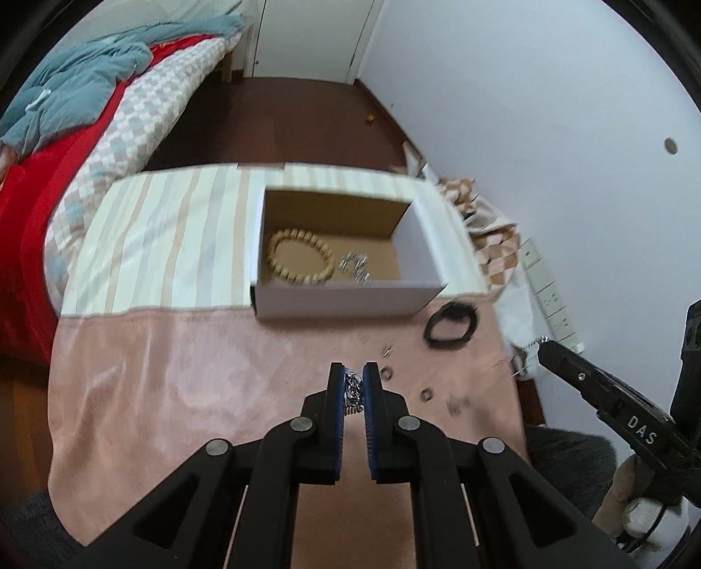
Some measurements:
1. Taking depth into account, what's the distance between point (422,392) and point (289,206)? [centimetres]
24.4 centimetres
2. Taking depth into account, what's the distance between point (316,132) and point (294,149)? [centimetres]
23.3 centimetres
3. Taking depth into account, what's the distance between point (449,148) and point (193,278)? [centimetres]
119.7 centimetres
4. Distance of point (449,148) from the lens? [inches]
42.4 inches
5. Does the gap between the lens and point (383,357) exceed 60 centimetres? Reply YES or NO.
NO
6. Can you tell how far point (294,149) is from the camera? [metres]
1.152 metres
